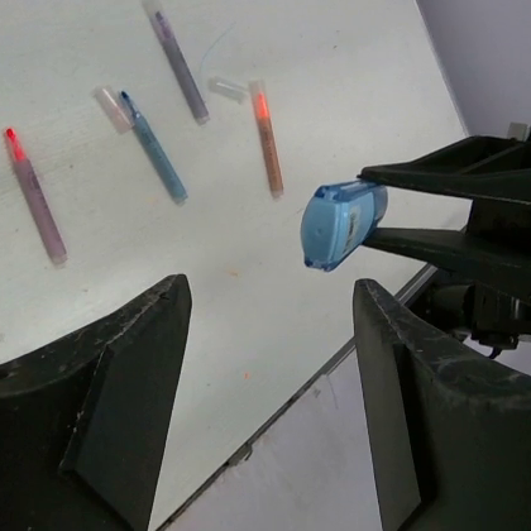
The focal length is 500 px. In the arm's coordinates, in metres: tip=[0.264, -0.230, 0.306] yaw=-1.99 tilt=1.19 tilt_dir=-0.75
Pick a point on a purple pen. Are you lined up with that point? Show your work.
Purple pen: at (37, 202)
Where the gripper would land, going straight down: (44, 309)
Gap right in the picture ≈ -0.013 m
Gap up in the picture ≈ 0.079 m
Picture right, in the arm's axes = (cos(yaw), sin(yaw)) = (cos(-1.99), sin(-1.99)) = (-0.407, -0.913)
Picture up, in the arm's axes = (-sin(yaw), cos(yaw)) = (0.913, -0.407)
Move = gap right · picture right + gap up · picture up = -0.013 · (-0.407, -0.913) + 0.079 · (0.913, -0.407) = (0.077, -0.020) m
Target = tip + move = (0.264, -0.230) + (0.077, -0.020) = (0.341, -0.250) m
Distance to move = √(0.077² + (-0.020)²) = 0.080 m
Lined up (within 0.02 m)? 0.080 ≥ 0.02, so no
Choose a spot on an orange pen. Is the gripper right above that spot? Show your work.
Orange pen: at (256, 87)
Where the gripper would land, going straight down: (44, 309)
Gap right in the picture ≈ 0.180 m
Gap up in the picture ≈ 0.230 m
Picture right, in the arm's axes = (cos(yaw), sin(yaw)) = (cos(-1.99), sin(-1.99)) = (-0.407, -0.913)
Picture up, in the arm's axes = (-sin(yaw), cos(yaw)) = (0.913, -0.407)
Move = gap right · picture right + gap up · picture up = 0.180 · (-0.407, -0.913) + 0.230 · (0.913, -0.407) = (0.137, -0.258) m
Target = tip + move = (0.264, -0.230) + (0.137, -0.258) = (0.401, -0.488) m
Distance to move = √(0.137² + (-0.258)²) = 0.292 m
Lined up (within 0.02 m)? 0.292 ≥ 0.02, so no
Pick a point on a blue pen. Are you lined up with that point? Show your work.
Blue pen: at (143, 132)
Where the gripper would land, going straight down: (44, 309)
Gap right in the picture ≈ 0.063 m
Gap up in the picture ≈ 0.153 m
Picture right, in the arm's axes = (cos(yaw), sin(yaw)) = (cos(-1.99), sin(-1.99)) = (-0.407, -0.913)
Picture up, in the arm's axes = (-sin(yaw), cos(yaw)) = (0.913, -0.407)
Move = gap right · picture right + gap up · picture up = 0.063 · (-0.407, -0.913) + 0.153 · (0.913, -0.407) = (0.114, -0.120) m
Target = tip + move = (0.264, -0.230) + (0.114, -0.120) = (0.378, -0.350) m
Distance to move = √(0.114² + (-0.120)²) = 0.166 m
Lined up (within 0.02 m)? 0.166 ≥ 0.02, so no
